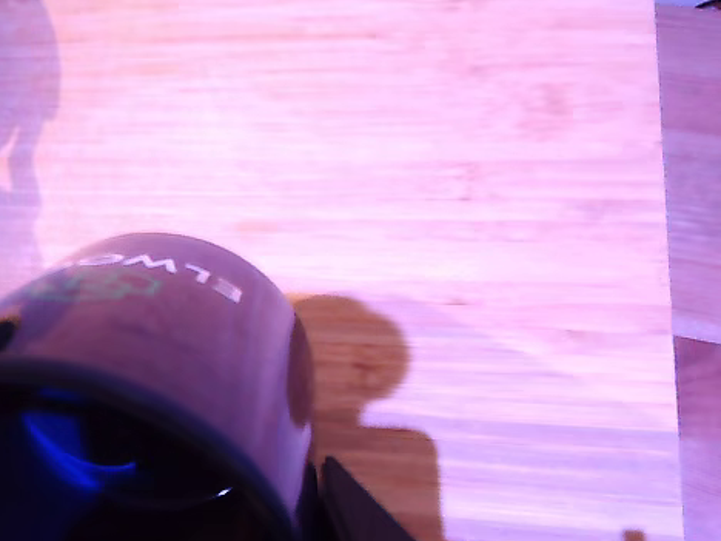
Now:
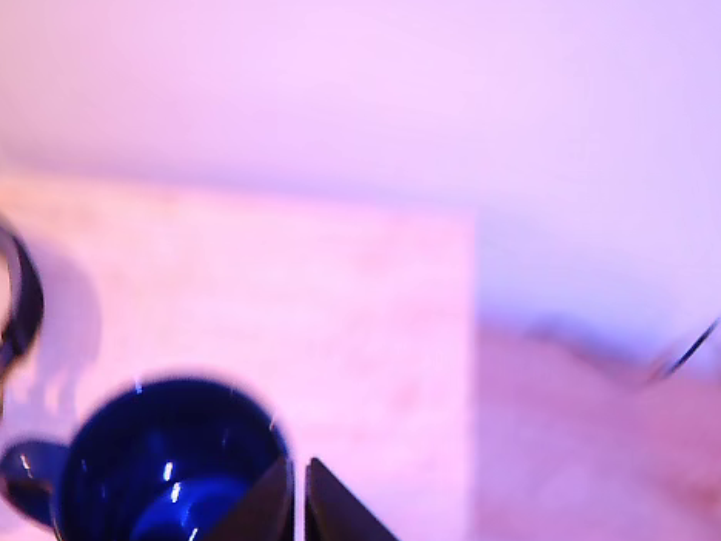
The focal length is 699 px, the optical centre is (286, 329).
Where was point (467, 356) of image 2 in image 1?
[650, 28]
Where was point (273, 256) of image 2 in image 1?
out of view
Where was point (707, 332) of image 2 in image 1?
out of view
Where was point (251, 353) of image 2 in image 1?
[292, 70]
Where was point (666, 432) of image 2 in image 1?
out of view
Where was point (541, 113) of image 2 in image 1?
out of view
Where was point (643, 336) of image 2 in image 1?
out of view
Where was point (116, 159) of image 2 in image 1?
out of view
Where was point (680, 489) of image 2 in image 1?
out of view
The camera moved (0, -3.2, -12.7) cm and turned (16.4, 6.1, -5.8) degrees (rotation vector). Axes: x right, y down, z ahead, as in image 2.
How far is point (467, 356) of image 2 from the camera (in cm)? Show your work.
Match in image 1: (650, 28)
Lens distortion: small
Corrected for the turn = (650, 28) rotated by (-16.4, -6.1, 5.8) degrees = (555, 282)
Disparity in x = 555 - 467 = 88 px
Pixels from centre = 555 - 286 = 269 px
Depth = (focal length * move right - pixels from centre * move ahead) / disparity = (699 * 0 - 269 * (-12.7)) / 88 = (0 - (-3416.3)) / 88 = 3416.3 / 88 = 38.8 cm
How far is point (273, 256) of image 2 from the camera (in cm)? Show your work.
Match in image 1: out of view, so can't triangulate
Depth ≈ 42.8 cm
